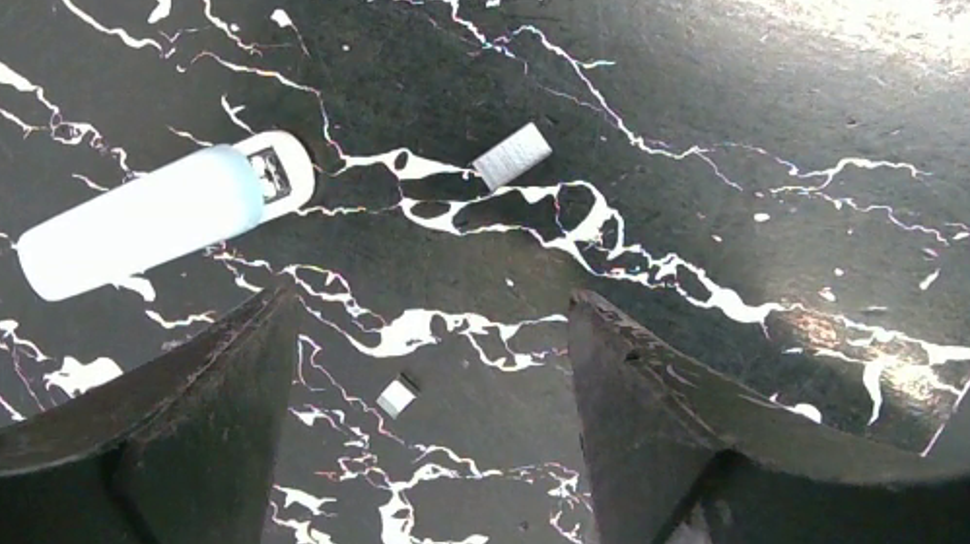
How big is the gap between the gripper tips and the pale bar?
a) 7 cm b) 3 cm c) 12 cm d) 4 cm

c) 12 cm

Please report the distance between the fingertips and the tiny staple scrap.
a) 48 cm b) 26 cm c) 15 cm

c) 15 cm

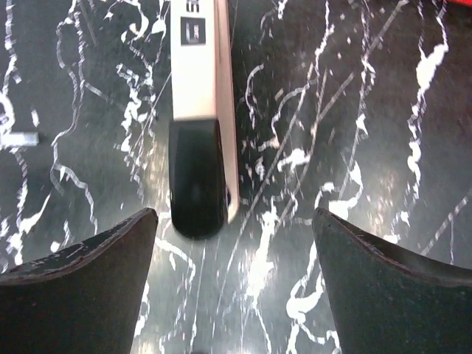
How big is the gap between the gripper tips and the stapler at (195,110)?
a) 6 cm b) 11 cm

a) 6 cm

